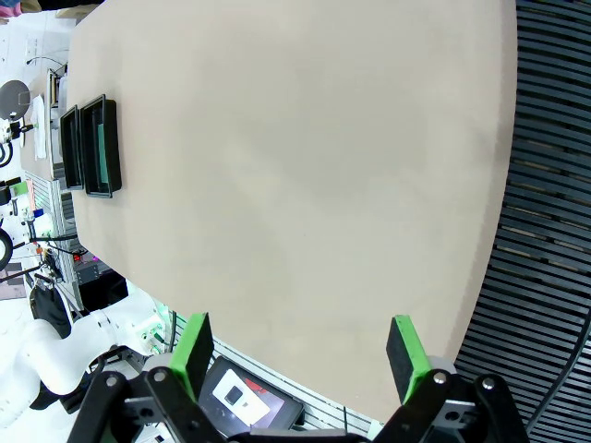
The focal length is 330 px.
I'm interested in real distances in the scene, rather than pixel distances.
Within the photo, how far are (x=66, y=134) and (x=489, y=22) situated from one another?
2.795 feet

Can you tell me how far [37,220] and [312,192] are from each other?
71.76 inches

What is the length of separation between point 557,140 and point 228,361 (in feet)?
2.41

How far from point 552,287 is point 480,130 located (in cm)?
13.0

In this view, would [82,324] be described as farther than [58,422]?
No

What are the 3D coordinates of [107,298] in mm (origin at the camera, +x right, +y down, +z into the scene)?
(-1536, 556, 2364)

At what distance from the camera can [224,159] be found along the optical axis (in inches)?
14.67

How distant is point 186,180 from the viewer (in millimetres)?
426

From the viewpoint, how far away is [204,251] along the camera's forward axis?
0.44 meters

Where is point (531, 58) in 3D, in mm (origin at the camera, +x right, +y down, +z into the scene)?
(158, -115, 159)

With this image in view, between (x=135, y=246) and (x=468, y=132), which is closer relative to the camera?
(x=468, y=132)

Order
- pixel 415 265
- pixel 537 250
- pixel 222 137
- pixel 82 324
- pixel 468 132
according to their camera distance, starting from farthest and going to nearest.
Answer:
pixel 82 324 → pixel 222 137 → pixel 415 265 → pixel 468 132 → pixel 537 250

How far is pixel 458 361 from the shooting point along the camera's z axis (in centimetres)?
24.5

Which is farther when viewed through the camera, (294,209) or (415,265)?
(294,209)

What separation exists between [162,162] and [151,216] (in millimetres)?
99

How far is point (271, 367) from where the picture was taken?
41.9 cm

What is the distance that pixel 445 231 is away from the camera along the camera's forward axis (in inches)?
9.80

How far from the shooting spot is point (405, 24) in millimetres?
220

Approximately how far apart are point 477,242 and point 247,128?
0.834 feet

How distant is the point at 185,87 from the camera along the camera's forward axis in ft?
1.27

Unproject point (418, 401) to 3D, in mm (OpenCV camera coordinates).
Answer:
(35, 49, 81)

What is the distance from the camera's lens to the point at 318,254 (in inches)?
12.93

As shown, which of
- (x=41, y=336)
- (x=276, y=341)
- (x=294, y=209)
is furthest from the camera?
(x=41, y=336)
